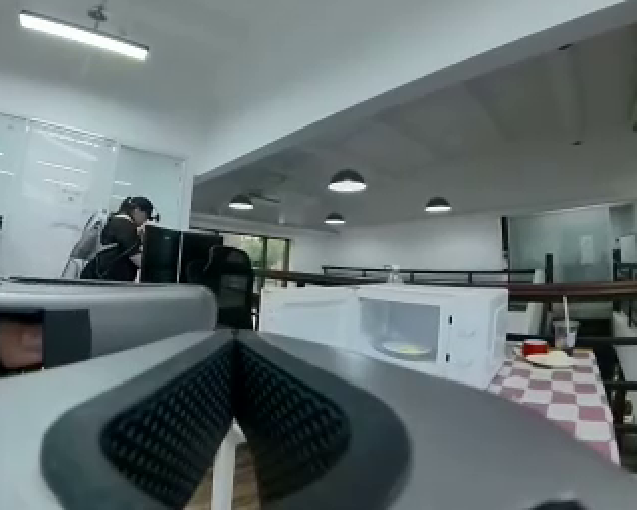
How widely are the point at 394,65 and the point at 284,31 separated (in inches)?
62.52

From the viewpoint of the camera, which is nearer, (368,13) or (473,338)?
(473,338)

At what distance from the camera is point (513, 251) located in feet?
19.632

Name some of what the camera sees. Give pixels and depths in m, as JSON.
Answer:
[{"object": "microwave", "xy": [429, 328], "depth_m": 1.153}]

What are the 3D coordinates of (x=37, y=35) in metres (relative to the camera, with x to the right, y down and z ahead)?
(-3.280, -2.550, 1.976)

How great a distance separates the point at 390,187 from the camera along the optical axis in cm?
687.7

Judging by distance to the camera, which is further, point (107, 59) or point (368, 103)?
point (107, 59)

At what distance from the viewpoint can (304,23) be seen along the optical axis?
235.0cm

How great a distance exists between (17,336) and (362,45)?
244.4cm

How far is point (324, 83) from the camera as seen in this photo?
7.156 feet

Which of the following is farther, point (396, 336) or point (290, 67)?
point (290, 67)

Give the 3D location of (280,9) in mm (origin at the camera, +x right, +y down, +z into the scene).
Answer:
(-281, -2588, 2550)

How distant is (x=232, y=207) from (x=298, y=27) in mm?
4343

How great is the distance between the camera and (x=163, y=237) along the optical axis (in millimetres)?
1866

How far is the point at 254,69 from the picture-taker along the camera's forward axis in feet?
9.615

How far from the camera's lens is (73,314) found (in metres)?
0.083

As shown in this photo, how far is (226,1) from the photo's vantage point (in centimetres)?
239.5

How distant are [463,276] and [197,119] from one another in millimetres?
5754
